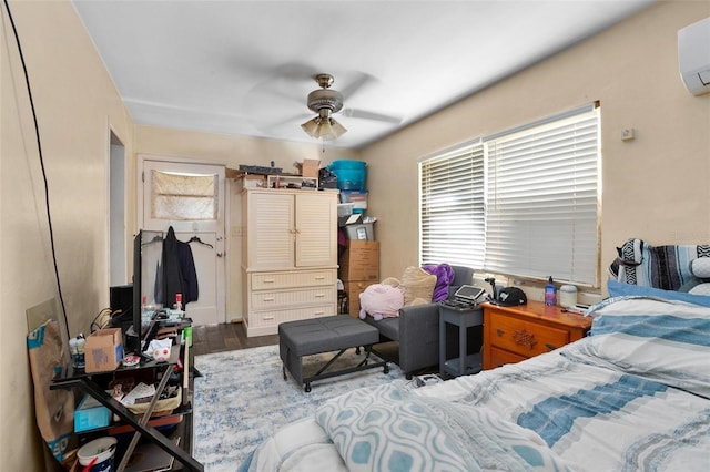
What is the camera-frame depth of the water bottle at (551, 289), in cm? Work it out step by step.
Edges: (550, 275), (550, 306)
True size across the view ≈ 22.2 cm
Apparent size = 306 − 275 = 31 px
Focal length ≈ 330 px
Distance from the camera = focal length × true size / apparent size = 330 × 22.2 / 31 = 236.3 cm
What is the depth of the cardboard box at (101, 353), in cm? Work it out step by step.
Edges: (103, 329), (103, 372)
True size across the view ≈ 17.2 cm
Apparent size = 372 − 329 = 43 px
Distance from the camera = focal length × true size / apparent size = 330 × 17.2 / 43 = 132.0 cm
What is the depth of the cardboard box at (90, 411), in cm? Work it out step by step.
Edges: (87, 394), (87, 432)
True size across the view ≈ 15.1 cm
Apparent size = 432 − 394 = 38 px
Distance from the camera = focal length × true size / apparent size = 330 × 15.1 / 38 = 131.1 cm
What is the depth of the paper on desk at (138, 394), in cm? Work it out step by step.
Edges: (121, 400), (154, 386)
True size across the view ≈ 15.7 cm
Apparent size = √((154 − 121)² + (400 − 386)²) = 36 px
Distance from the camera = focal length × true size / apparent size = 330 × 15.7 / 36 = 143.9 cm
